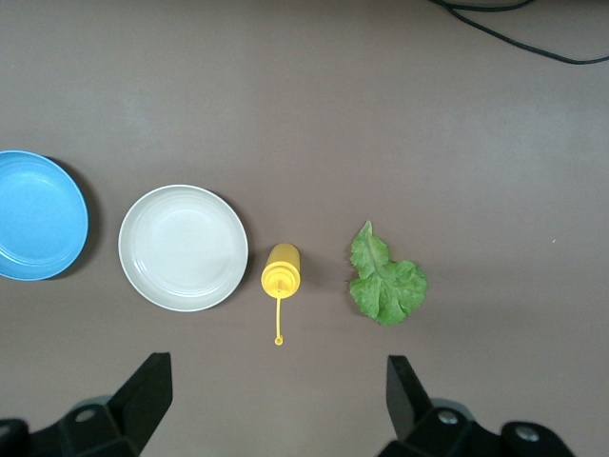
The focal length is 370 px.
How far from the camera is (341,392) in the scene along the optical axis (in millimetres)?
628

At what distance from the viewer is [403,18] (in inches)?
21.15

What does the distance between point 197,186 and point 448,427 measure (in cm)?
53.2

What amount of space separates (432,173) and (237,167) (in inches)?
11.93

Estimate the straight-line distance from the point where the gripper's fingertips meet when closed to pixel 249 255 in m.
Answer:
0.435

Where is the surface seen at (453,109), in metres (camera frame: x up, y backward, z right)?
(0.183, -0.558, 0.223)

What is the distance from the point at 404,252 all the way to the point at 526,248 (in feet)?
0.651

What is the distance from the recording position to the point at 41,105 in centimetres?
55.2

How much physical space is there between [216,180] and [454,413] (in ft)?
1.701

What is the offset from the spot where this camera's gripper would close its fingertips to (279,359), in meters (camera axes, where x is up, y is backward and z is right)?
(-0.157, -0.454, -0.036)

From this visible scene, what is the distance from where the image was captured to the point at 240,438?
639 mm

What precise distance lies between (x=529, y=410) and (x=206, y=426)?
562 millimetres

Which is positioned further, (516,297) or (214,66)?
(516,297)

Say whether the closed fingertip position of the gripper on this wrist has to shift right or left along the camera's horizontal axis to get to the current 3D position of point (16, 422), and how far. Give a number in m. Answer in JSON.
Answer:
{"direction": "left", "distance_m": 0.073}

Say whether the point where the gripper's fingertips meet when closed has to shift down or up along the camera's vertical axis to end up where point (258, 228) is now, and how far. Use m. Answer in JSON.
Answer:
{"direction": "up", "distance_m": 0.062}

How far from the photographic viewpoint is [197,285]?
0.590 meters

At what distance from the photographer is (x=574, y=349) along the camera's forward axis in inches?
24.35

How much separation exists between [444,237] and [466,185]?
0.291ft

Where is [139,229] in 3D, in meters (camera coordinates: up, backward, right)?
(0.000, -0.571, -0.261)

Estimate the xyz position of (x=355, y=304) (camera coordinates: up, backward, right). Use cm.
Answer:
(-12.1, -60.5, 8.0)

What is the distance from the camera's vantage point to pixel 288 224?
22.97 inches

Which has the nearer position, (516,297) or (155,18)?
(155,18)

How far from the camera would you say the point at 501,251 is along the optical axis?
592 millimetres

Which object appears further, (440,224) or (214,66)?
(440,224)

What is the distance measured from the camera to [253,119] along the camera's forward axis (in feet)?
1.830
